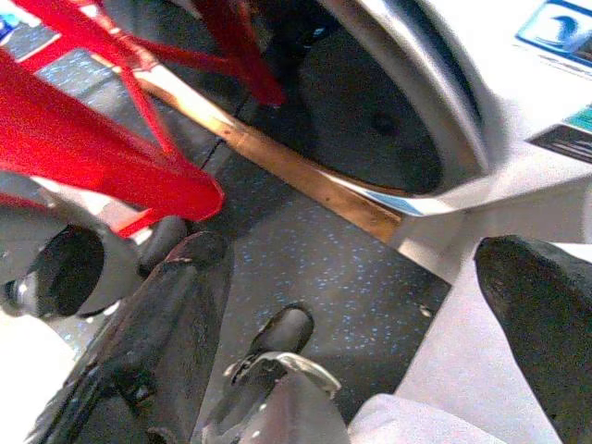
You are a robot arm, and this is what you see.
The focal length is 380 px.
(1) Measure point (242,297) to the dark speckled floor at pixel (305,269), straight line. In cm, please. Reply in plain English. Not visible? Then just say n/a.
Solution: Best guess: 12.2 cm.
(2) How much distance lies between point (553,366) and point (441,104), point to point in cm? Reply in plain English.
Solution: About 15.3 cm, straight-line.
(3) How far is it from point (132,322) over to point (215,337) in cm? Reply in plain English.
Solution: Roughly 2.8 cm in a straight line.
